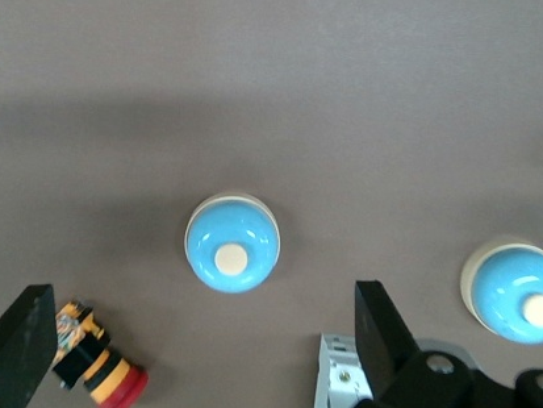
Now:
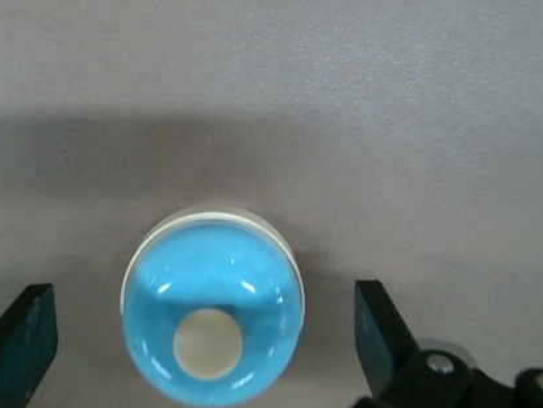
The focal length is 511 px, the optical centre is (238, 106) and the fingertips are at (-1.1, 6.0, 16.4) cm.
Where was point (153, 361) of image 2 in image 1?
[204, 270]
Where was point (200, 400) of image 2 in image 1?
[227, 287]
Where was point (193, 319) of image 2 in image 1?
[223, 248]
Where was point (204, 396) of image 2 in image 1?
[229, 285]
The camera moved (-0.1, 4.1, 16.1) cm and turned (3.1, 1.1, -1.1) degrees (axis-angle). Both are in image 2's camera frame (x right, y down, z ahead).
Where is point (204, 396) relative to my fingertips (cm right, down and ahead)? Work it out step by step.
Same point in image 1: (229, 285)
Lens distortion: small
Corrected for the turn = (229, 285) rotated by (-3.1, -1.1, 1.1) degrees = (215, 316)
Parallax in y = 316 - 396 = -80 px
Pixels from centre = 316 - 106 = 210 px
Depth = (focal length · move down - pixels from centre · move ahead) / parallax = (511 · 4.1 - 210 · 16.1) / (-80) = (2095.1 - 3381) / (-80) = -1285.9 / (-80) = 16.1 cm
Right of the camera = (x - centre x) · depth / focal length = (204 - 238) · 16.1 / 511 = -1.1 cm
Down from the camera = (y - centre y) · depth / focal length = (396 - 106) · 16.1 / 511 = 9.1 cm
From the fingertips = (right, down, depth) - fingertips = (-1.1, 9.1, 16.1) - (-1.1, 6.0, 16.4) = (0.0, 3.1, -0.3) cm
Between the fingers? no
